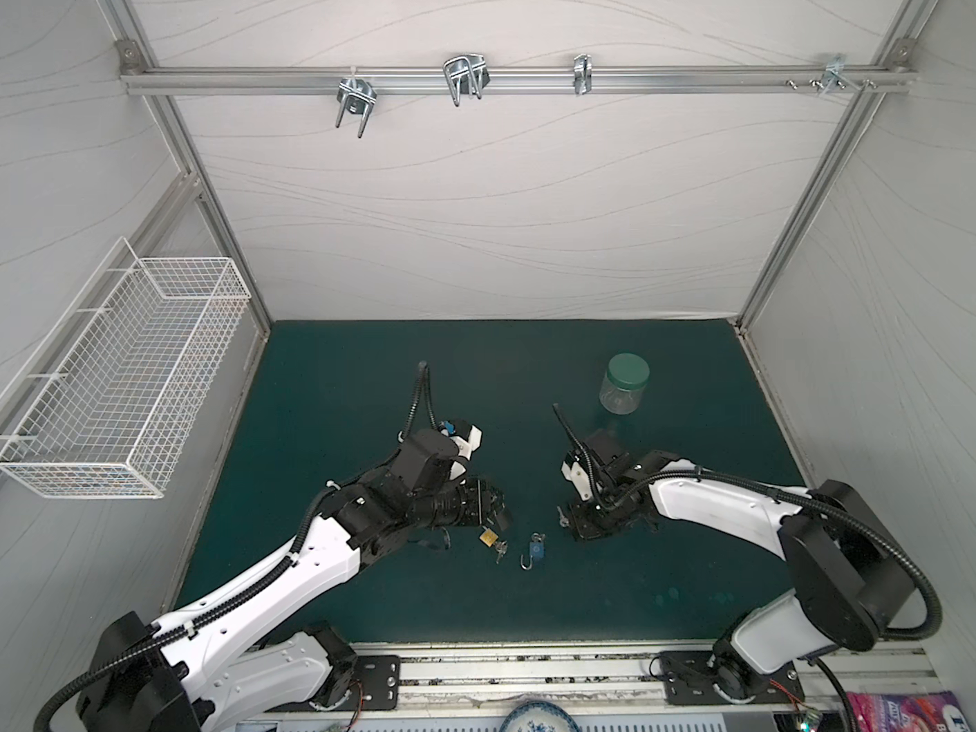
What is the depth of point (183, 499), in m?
0.937
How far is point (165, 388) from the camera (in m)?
0.609
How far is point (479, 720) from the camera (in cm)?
72.5
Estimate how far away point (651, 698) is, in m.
0.747
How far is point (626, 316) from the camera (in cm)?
129.8
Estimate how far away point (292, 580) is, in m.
0.481
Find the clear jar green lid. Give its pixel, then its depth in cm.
(627, 373), 101.1 cm
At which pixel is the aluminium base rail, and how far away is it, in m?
(444, 677), 0.768 m
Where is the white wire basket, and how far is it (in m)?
(112, 398), 0.699 m
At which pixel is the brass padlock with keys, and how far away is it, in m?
(487, 536), 0.890 m
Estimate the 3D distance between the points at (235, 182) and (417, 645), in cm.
90.5
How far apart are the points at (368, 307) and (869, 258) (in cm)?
101.8
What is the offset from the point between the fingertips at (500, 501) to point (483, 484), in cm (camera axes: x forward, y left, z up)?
-9.2, 2.4, 4.6
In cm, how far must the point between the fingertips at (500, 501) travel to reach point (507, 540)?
15.8
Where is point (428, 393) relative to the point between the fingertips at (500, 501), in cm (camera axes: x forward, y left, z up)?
-6.7, 10.0, 16.7
